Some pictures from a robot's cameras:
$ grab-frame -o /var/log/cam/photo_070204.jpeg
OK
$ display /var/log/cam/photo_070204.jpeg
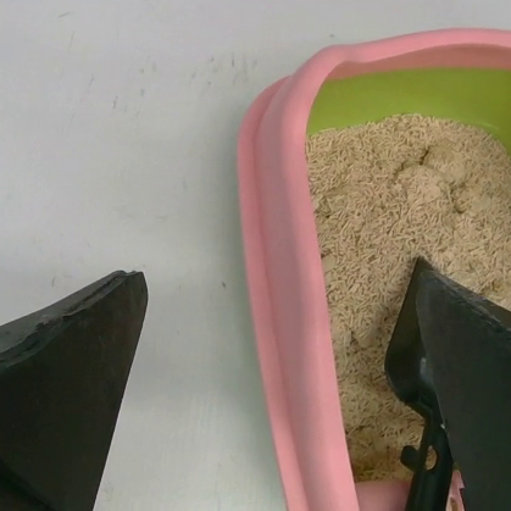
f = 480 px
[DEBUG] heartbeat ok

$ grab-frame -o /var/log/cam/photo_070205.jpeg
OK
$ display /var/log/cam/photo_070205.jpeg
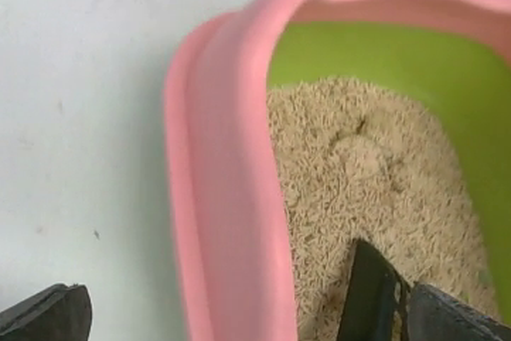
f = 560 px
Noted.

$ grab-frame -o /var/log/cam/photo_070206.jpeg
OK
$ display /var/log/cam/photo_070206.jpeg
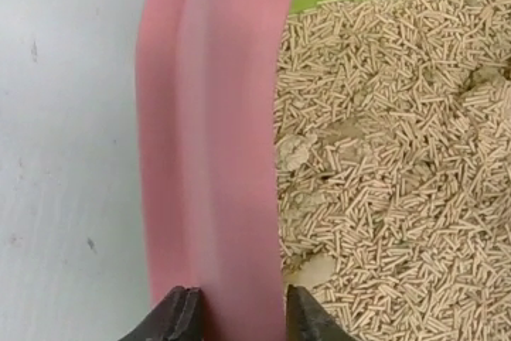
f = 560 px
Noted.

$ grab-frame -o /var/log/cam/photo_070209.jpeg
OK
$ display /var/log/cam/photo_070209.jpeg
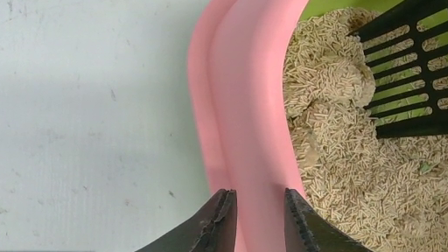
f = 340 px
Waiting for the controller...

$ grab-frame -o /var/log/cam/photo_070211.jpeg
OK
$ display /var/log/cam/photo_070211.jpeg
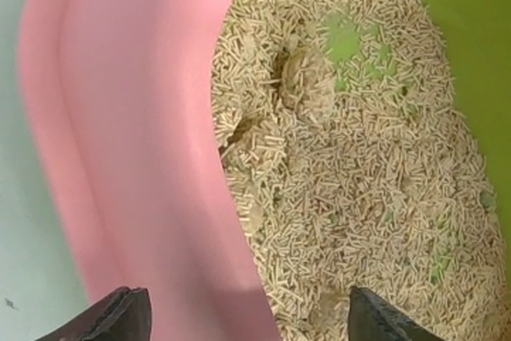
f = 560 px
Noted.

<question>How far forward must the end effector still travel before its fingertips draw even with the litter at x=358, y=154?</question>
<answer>6.1 in</answer>
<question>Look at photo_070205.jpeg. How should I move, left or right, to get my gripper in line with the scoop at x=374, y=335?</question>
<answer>right</answer>
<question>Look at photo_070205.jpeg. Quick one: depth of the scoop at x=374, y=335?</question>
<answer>11.8 in</answer>
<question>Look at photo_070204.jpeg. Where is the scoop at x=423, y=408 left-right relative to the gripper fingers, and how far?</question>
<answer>right 3.5 in</answer>
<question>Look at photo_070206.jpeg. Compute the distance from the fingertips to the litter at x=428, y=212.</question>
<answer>4.5 in</answer>
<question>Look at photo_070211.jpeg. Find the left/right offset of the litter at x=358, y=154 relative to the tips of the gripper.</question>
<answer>right 2.5 in</answer>
